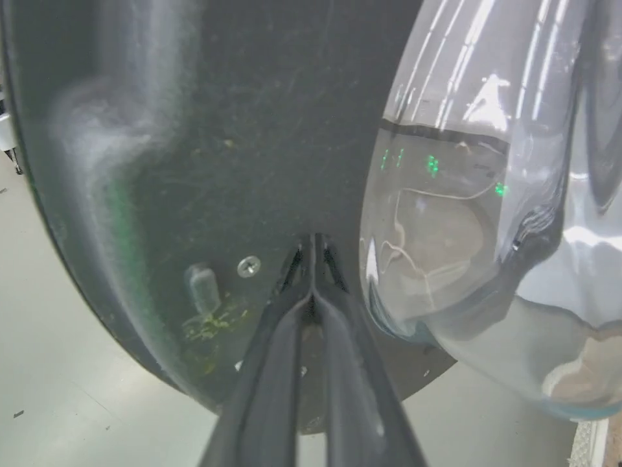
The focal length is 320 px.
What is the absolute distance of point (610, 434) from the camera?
1.124ft

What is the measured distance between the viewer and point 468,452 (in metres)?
0.461

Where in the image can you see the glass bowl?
[525, 195]

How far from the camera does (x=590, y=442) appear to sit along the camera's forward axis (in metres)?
0.348

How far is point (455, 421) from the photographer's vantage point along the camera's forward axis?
492 millimetres

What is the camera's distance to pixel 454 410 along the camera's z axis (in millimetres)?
504

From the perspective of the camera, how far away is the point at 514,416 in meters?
0.476

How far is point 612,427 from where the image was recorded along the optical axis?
35.0 cm

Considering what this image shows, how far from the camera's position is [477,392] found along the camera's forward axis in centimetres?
51.4
